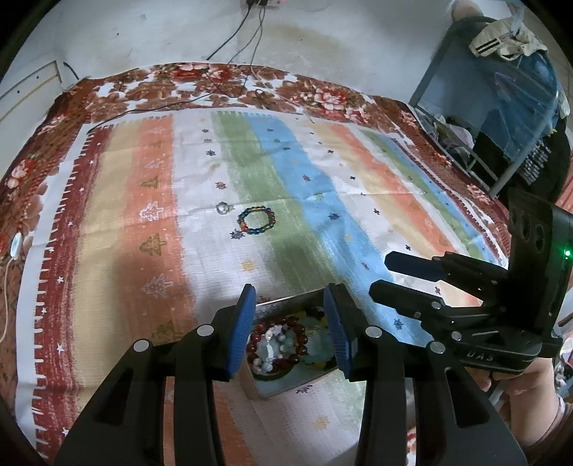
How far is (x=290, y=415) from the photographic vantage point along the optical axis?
0.193 meters

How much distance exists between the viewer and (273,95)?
0.783 meters

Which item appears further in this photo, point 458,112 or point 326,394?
point 458,112

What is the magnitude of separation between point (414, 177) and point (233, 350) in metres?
0.874

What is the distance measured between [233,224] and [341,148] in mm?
475

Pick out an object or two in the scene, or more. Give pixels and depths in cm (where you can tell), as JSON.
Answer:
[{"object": "jewelry box", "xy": [283, 304], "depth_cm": 23.9}, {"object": "small ring", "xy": [223, 207]}, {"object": "multicolored bead bracelet", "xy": [257, 220]}, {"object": "striped cloth", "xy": [201, 251], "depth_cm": 29.8}]

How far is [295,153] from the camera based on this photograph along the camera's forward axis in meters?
0.538

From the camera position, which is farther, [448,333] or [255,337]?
[255,337]

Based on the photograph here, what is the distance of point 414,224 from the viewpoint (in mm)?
513

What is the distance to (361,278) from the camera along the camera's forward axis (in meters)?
0.347

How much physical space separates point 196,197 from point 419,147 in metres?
1.164

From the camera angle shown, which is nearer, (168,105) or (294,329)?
(294,329)

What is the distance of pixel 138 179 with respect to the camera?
1.109 ft

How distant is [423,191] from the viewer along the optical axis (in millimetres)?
666

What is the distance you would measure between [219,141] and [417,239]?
1.777ft

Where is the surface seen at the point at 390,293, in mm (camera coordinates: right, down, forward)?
(68, 39, 136)

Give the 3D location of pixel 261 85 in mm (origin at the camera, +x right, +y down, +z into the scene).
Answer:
(-123, -656, 785)

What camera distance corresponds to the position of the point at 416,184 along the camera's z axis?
69.3 centimetres
